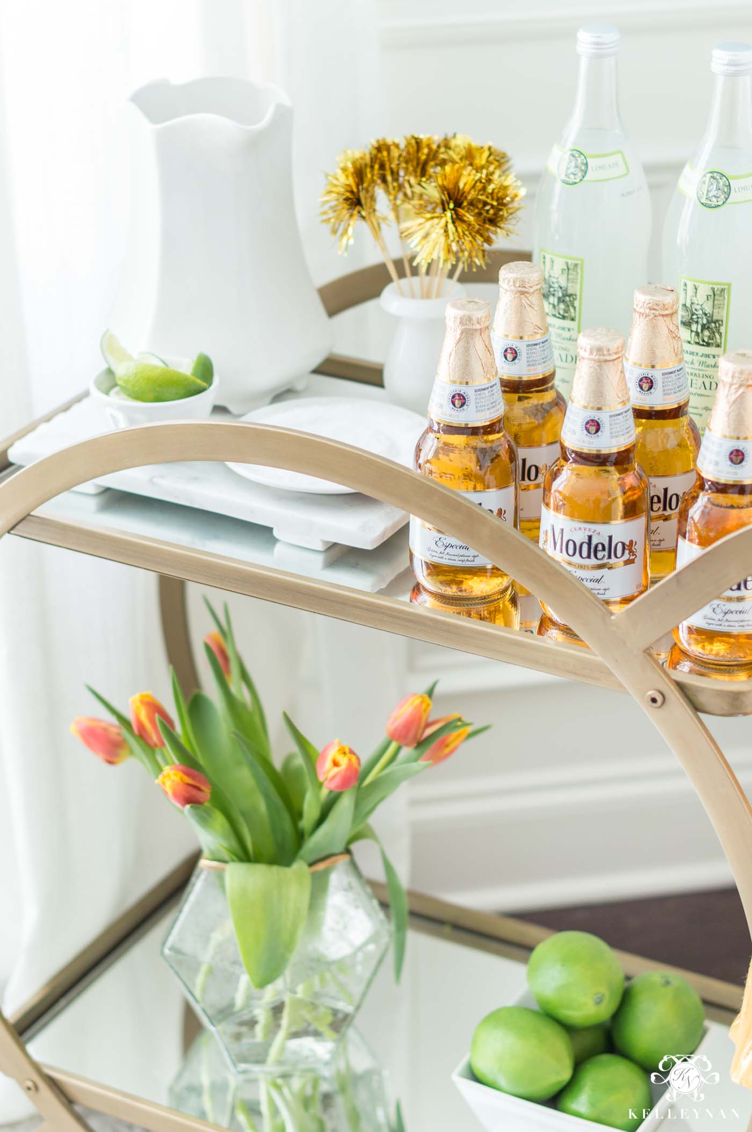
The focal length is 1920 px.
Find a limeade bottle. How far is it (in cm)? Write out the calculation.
Location: (591, 212)
Opposite edges: (566, 395), (604, 28)
Span in the image = √((604 − 566)² + (395 − 28)²) = 369 px
Real span ≈ 23.8 cm
Depth = focal length × real span / span in the image = 1920 × 23.8 / 369 = 123.8 cm
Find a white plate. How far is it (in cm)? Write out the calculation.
Location: (336, 427)
Opposite edges: (228, 465), (424, 420)
Span in the image = √((424 − 228)² + (465 − 420)²) = 201 px
Real span ≈ 13.9 cm
Depth = focal length × real span / span in the image = 1920 × 13.9 / 201 = 132.8 cm
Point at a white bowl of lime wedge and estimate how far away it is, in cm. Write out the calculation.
Location: (152, 386)
Opposite edges: (92, 381), (216, 392)
Span in the image = √((216 − 92)² + (392 − 381)²) = 124 px
Real span ≈ 8.4 cm
Depth = focal length × real span / span in the image = 1920 × 8.4 / 124 = 130.1 cm
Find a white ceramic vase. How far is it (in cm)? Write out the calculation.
Location: (219, 239)
Opposite edges: (192, 83), (247, 411)
Span in the image = √((247 − 192)² + (411 − 83)²) = 333 px
Real span ≈ 23.5 cm
Depth = focal length × real span / span in the image = 1920 × 23.5 / 333 = 135.5 cm
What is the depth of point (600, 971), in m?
1.388
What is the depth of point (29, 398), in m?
1.503
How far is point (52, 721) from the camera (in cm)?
158.6
